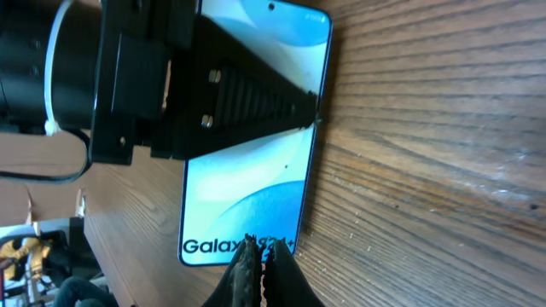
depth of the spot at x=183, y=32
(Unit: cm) roughly 9.9 cm
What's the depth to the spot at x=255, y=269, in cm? roughly 7.0 cm
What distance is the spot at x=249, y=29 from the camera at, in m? roughly 0.142 m
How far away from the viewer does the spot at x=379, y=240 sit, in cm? roughly 15.9 cm
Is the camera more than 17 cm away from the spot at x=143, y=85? no
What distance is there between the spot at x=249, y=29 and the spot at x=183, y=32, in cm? roughly 5.1 cm
